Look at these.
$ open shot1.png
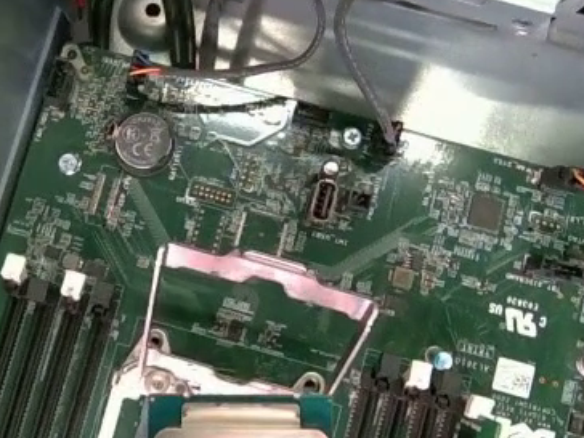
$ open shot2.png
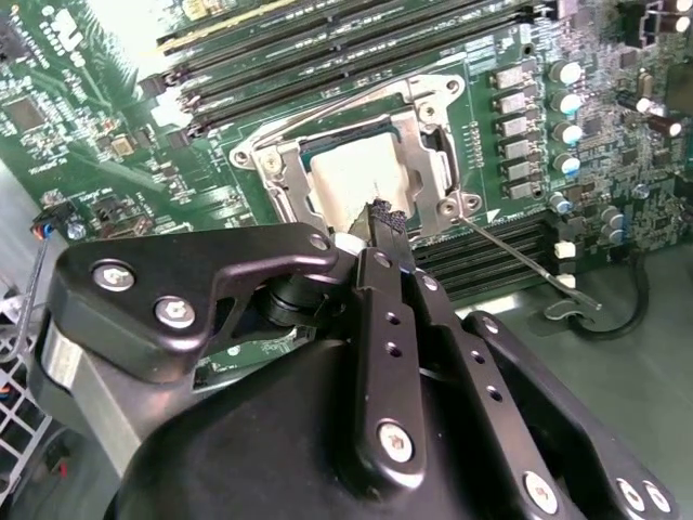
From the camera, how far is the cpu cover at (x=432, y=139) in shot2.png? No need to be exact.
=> 183mm.
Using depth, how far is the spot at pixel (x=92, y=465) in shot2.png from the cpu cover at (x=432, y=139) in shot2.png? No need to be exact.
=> 244mm.
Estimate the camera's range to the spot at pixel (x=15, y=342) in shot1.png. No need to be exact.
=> 206mm.
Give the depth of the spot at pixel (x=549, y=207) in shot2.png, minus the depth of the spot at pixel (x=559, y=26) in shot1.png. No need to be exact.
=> -52mm.
